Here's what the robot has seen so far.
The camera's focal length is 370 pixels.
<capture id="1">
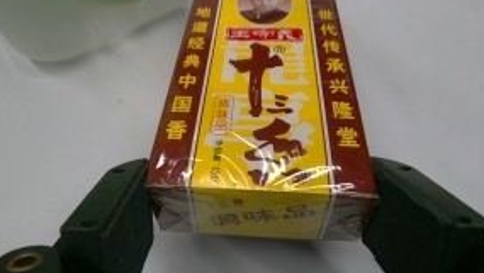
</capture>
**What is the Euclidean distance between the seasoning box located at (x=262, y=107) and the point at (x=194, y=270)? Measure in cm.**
5.9

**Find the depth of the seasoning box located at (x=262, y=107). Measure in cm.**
9.6

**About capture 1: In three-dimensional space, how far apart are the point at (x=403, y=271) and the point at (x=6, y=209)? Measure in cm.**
12.9

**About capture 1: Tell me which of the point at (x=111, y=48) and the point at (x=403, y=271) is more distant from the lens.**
point at (x=111, y=48)

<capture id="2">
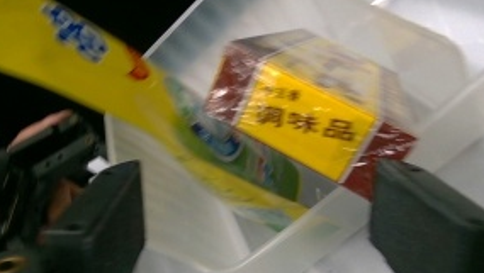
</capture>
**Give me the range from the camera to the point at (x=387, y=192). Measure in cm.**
8.8

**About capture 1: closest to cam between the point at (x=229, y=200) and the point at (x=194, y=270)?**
point at (x=229, y=200)

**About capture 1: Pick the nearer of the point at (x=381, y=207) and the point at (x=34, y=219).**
point at (x=381, y=207)

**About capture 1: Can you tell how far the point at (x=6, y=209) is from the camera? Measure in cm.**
12.7

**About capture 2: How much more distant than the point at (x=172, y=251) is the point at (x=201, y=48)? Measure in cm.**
8.2

